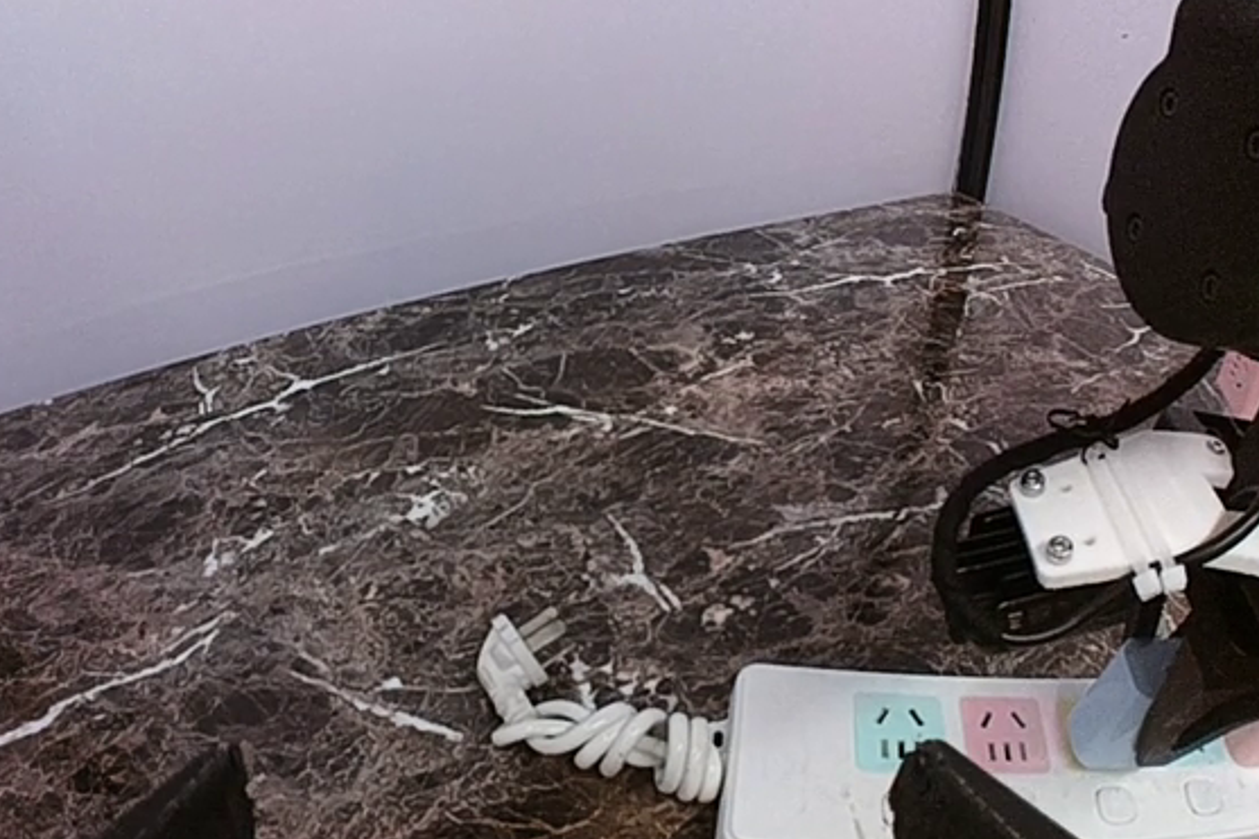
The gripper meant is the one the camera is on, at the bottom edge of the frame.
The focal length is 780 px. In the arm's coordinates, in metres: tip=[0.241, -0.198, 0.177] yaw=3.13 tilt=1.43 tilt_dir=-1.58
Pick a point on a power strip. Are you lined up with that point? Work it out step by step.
Power strip: pixel (817, 745)
Spot straight below the gripper: below the image
Offset right in the image ≈ 0.081 m
Offset up in the image ≈ 0.090 m
Image right, in the arm's axes = (cos(yaw), sin(yaw)) = (cos(3.13), sin(3.13)) = (-1.000, 0.012)
Image up, in the arm's axes = (-sin(yaw), cos(yaw)) = (-0.012, -1.000)
Move = offset right × image right + offset up × image up = 0.081 × (-1.000, 0.012) + 0.090 × (-0.012, -1.000) = (-0.082, -0.089) m
Goal = tip + move = (0.241, -0.198) + (-0.082, -0.089) = (0.159, -0.287) m
Distance to move = √((-0.082)² + (-0.089)²) = 0.121 m
Lined up (within 0.02 m)? 0.121 ≥ 0.02, so no
